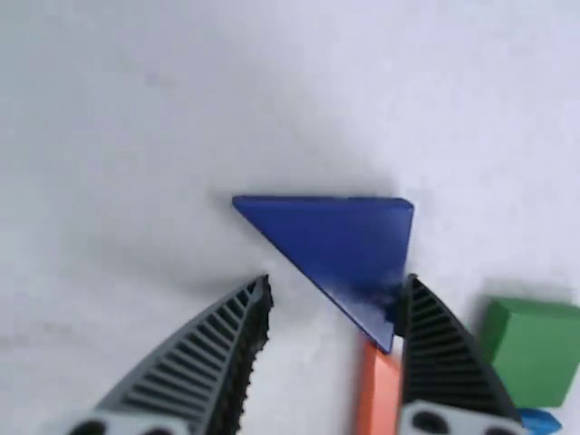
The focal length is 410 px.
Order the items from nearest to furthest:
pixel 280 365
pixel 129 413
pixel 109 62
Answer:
pixel 129 413
pixel 109 62
pixel 280 365

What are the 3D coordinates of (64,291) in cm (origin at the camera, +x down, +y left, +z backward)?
(1.9, 6.0, -11.0)

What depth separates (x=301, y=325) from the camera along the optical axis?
12.4cm

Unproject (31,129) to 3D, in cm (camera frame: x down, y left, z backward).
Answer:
(-2.1, 6.2, -9.8)

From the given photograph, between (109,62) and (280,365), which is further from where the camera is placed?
(280,365)

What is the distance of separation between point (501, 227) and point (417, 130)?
0.042 m

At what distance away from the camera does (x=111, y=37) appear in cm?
9.6

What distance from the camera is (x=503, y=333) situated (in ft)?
0.429

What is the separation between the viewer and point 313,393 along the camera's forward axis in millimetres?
132

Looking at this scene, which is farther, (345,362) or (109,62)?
(345,362)

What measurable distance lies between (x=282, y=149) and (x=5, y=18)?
70 mm

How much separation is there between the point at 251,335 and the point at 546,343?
0.099 m

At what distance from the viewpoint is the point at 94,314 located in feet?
0.371

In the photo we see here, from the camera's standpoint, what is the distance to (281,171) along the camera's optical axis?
0.363 feet

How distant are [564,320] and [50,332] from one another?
15.6cm

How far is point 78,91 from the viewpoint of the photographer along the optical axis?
0.320ft

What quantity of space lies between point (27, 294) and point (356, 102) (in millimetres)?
101

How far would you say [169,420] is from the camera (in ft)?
0.247

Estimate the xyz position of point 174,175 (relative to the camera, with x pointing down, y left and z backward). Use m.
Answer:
(-0.011, 0.030, -0.106)

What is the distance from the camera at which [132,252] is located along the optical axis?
0.110 m

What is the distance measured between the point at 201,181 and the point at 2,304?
62 mm

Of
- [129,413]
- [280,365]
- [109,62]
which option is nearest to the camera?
[129,413]

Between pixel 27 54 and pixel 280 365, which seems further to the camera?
pixel 280 365
